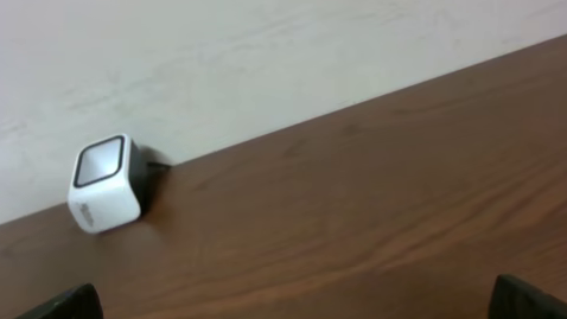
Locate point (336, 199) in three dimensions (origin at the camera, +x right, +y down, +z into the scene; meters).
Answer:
(0.055, 0.042, 0.402)

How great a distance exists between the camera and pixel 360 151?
46.7cm

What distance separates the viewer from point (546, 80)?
464mm

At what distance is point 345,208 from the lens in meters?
0.385

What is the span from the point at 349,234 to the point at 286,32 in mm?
306

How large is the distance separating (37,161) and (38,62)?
160 millimetres

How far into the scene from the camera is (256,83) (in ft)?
1.842

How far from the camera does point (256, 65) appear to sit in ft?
1.804

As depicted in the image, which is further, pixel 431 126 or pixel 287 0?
pixel 287 0

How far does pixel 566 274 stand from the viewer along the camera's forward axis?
0.248 metres

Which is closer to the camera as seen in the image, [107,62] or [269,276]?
[269,276]

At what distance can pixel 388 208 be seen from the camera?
364 mm

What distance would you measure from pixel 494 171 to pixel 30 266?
56.2 cm

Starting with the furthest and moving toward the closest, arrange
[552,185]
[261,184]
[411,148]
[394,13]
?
1. [394,13]
2. [261,184]
3. [411,148]
4. [552,185]

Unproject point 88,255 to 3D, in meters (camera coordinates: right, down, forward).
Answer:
(-0.241, 0.119, 0.472)

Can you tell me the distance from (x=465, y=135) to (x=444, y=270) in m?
0.194

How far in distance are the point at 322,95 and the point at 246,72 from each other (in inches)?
4.55

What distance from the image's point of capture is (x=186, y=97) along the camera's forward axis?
56.6cm

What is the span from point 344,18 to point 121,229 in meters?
0.408

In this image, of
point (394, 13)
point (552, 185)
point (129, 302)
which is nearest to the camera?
point (552, 185)

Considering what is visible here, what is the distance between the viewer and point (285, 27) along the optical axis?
528mm

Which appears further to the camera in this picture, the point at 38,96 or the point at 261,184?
the point at 38,96

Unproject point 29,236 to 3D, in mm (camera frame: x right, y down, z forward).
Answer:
(-379, 115, 570)
